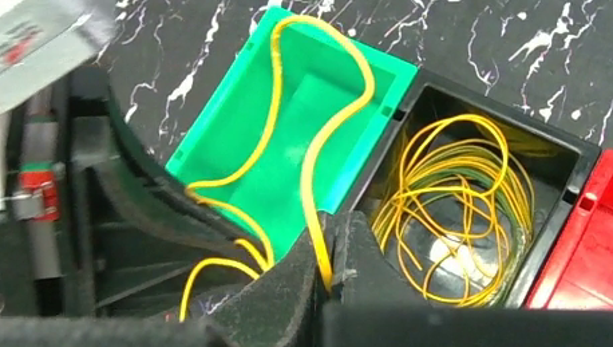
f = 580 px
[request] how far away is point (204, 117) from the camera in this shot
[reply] About 403mm.
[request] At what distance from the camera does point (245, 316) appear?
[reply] 81mm from the camera.
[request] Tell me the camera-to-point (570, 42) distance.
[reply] About 411mm from the camera.
